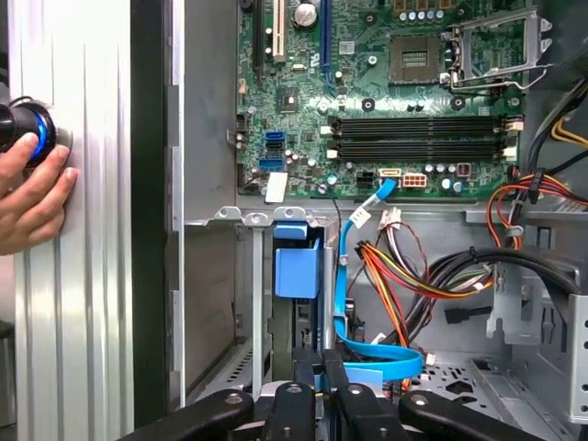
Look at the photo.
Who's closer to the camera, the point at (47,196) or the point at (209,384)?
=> the point at (209,384)
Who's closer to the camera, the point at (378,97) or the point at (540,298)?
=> the point at (540,298)
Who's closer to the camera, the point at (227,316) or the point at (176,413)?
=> the point at (176,413)
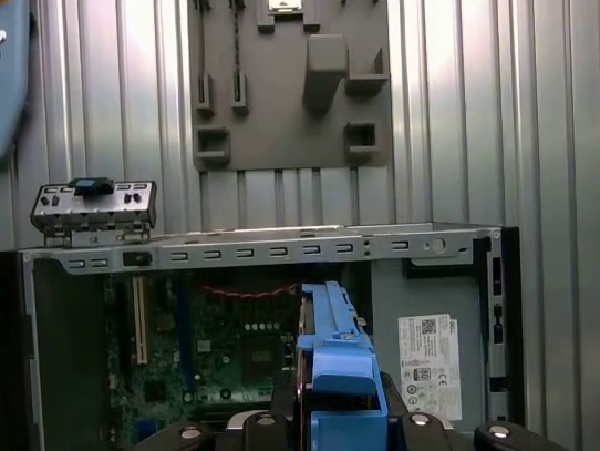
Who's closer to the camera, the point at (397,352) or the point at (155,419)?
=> the point at (397,352)
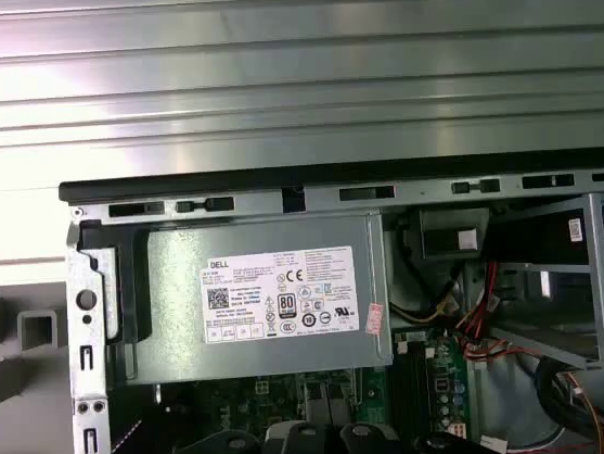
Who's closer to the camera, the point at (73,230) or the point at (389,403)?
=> the point at (73,230)
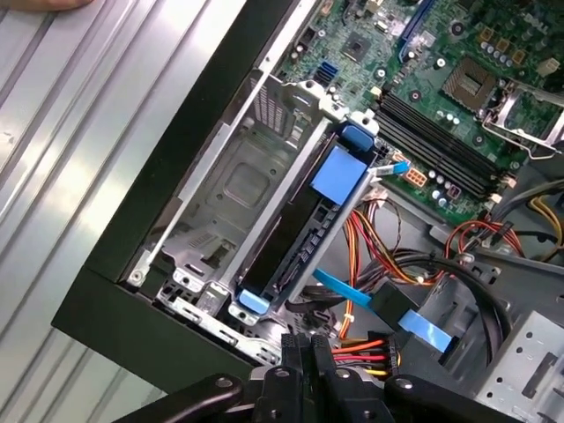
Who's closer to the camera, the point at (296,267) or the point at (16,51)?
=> the point at (296,267)
